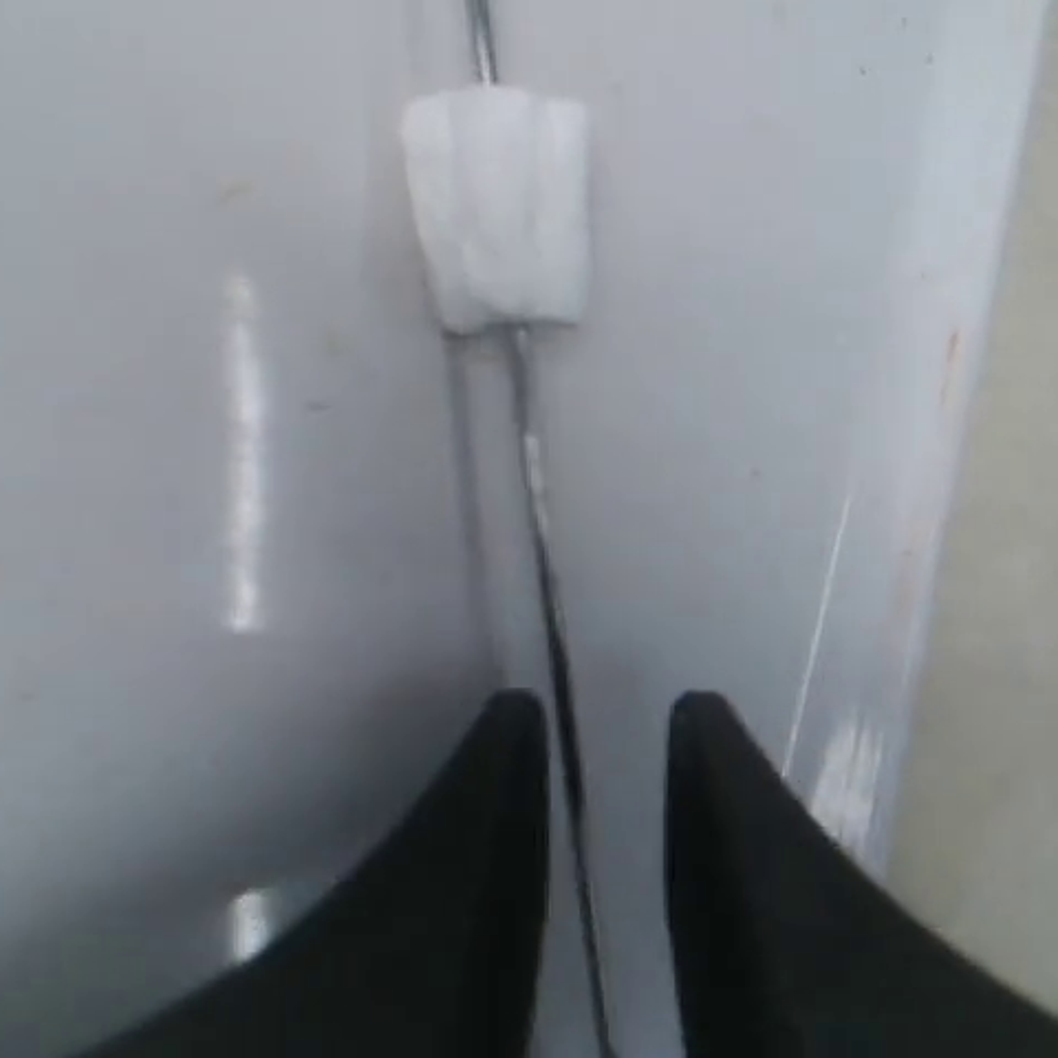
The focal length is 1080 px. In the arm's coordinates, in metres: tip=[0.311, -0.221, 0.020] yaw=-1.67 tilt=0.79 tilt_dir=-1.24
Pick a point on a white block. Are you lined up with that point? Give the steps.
White block: pixel (499, 155)
Spot straight below the gripper: (494, 726)
Error right in the picture ≈ -0.001 m
Error up in the picture ≈ 0.069 m
Picture right, in the arm's axes = (cos(yaw), sin(yaw)) = (cos(-1.67), sin(-1.67)) = (-0.099, -0.995)
Picture up, in the arm's axes = (-sin(yaw), cos(yaw)) = (0.995, -0.099)
Move = error right × picture right + error up × picture up = -0.001 × (-0.099, -0.995) + 0.069 × (0.995, -0.099) = (0.069, -0.006) m
New position = tip + move = (0.311, -0.221) + (0.069, -0.006) = (0.380, -0.227) m
Length of the move = √(0.069² + (-0.006)²) = 0.069 m
Lined up (within 0.02 m)? 0.069 ≥ 0.02, so no
